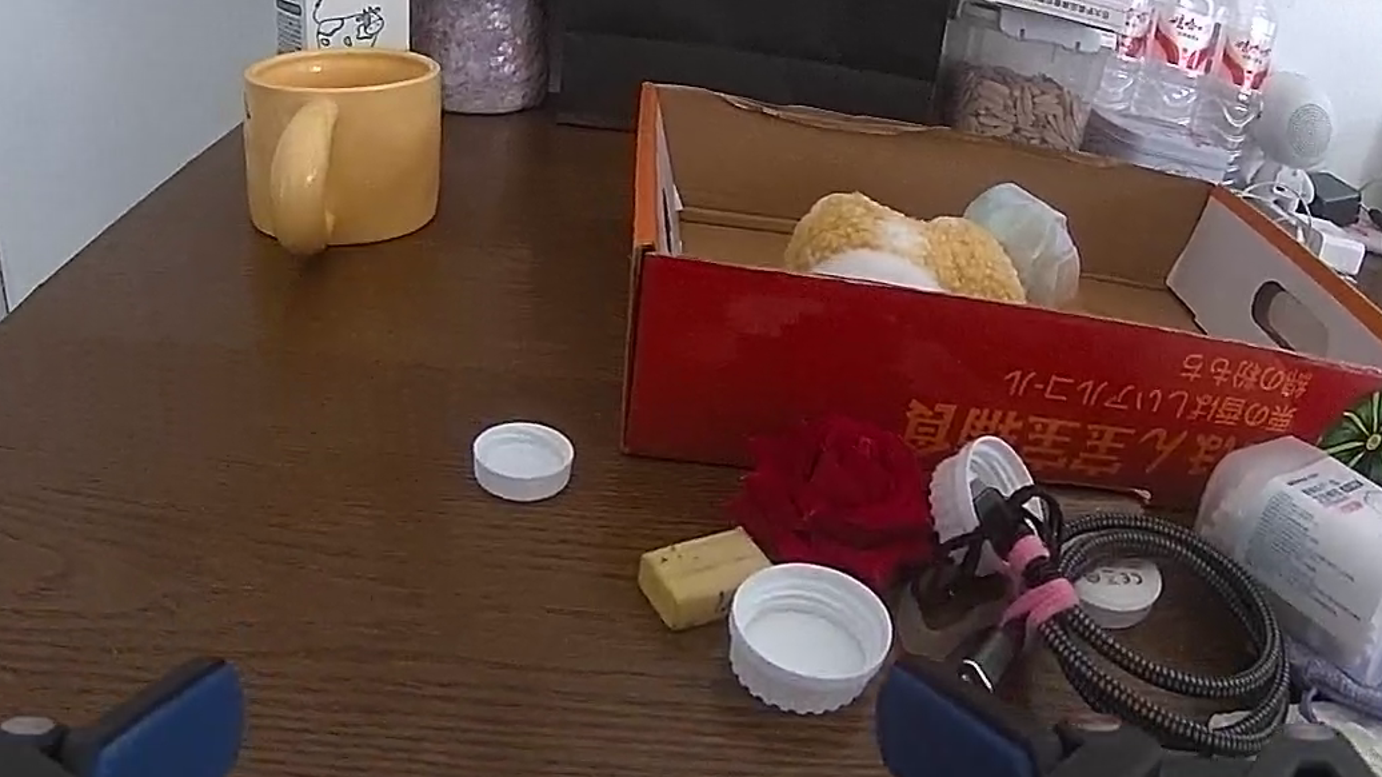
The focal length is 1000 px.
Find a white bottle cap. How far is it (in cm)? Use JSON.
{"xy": [526, 463], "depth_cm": 29.7}
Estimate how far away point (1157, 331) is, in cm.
26.9
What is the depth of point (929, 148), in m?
0.46
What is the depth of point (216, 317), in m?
0.39
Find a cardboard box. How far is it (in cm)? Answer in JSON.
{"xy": [1215, 367], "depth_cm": 27.3}
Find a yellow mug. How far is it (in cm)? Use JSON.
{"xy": [340, 132], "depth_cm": 41.6}
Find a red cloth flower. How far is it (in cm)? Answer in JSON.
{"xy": [837, 487], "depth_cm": 25.9}
